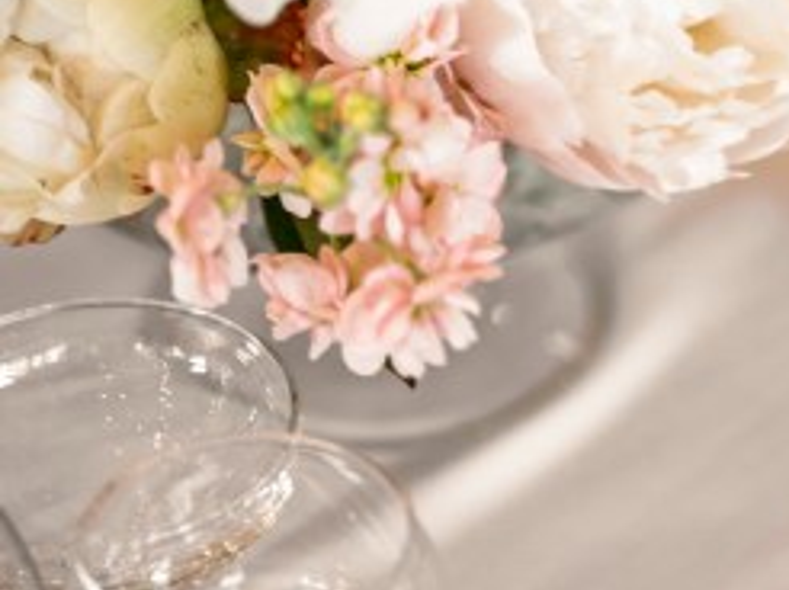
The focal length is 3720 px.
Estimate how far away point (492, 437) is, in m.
0.95
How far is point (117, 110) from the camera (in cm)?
76.4
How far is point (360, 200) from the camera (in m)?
0.72
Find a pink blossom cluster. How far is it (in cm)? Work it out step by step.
Position in the image: (351, 203)
Opposite edges: (158, 165), (501, 251)
Size in the image = sqrt((501 - 158)^2 + (251 - 165)^2) = 354 px
Real size ≈ 7.0 cm
Distance = focal length * real size / size in the image = 3720 * 7.0 / 354 = 73.6 cm
